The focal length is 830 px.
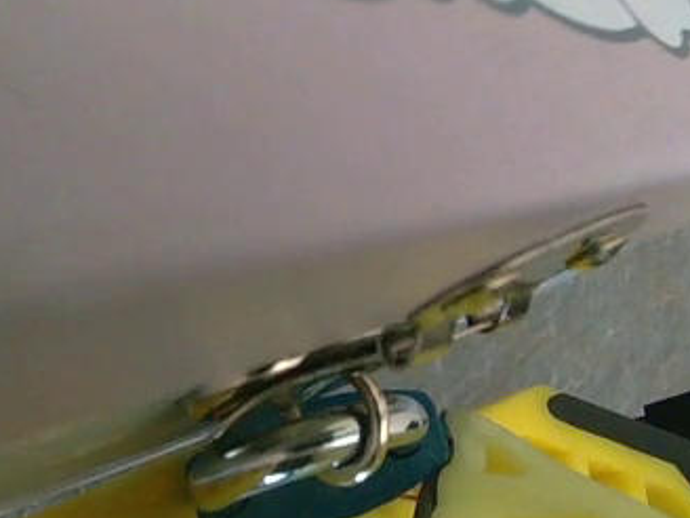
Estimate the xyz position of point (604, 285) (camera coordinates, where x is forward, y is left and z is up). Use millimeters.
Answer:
(384, -117, -11)

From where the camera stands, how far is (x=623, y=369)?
16.42 inches

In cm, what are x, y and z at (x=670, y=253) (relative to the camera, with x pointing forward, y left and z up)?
(44.3, -17.0, 0.4)

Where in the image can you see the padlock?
[268,512]

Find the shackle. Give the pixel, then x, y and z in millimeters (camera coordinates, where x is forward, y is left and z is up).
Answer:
(282, 447), at (73, 5, -16)

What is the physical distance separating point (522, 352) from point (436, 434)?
0.26 meters

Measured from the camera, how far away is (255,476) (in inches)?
2.88

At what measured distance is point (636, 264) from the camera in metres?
0.41

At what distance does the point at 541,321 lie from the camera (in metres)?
0.34

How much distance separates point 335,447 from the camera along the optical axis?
0.244ft

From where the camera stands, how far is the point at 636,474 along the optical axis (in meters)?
0.14

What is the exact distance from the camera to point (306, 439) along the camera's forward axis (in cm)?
7.3

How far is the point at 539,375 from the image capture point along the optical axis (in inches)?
13.73
